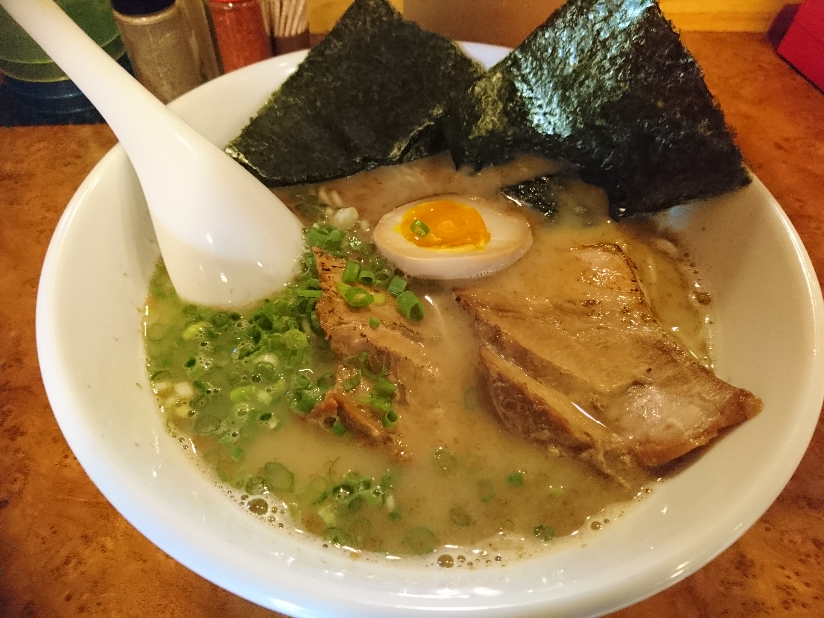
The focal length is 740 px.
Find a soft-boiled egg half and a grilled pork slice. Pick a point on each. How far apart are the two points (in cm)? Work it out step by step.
Soft-boiled egg half: at (452, 238), depth ≈ 26.1 cm
Grilled pork slice: at (599, 368), depth ≈ 22.5 cm
Offset across the image ≈ 6.1 cm
Depth offset = 26.1 - 22.5 = 3.6 cm
Total distance = sqrt(offset across the image^2 + depth offset^2) = sqrt(6.1^2 + 3.6^2) = 7.1 cm
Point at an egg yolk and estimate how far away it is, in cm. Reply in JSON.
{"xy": [444, 227], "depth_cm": 26.4}
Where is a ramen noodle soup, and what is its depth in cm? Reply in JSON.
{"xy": [421, 401], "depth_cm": 22.9}
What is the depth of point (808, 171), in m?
0.31
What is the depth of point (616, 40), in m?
0.24
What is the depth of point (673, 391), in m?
0.22
